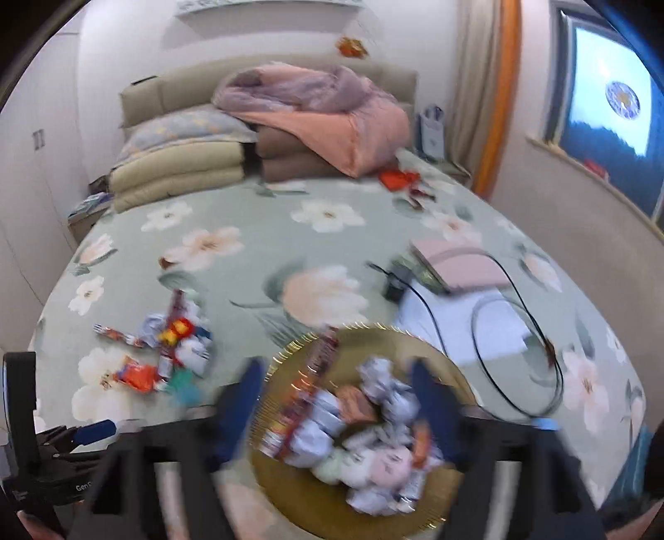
Pick the farther one: pixel x=315, y=185 or the gold plate near x=451, y=370.
pixel x=315, y=185
Using depth, how far is the gold plate near x=451, y=370 from pixel x=315, y=185? Give it in cm. Round it.
78 cm
what's the real distance pixel x=301, y=477 to pixel x=187, y=392
Give it in cm. Round it.
19 cm
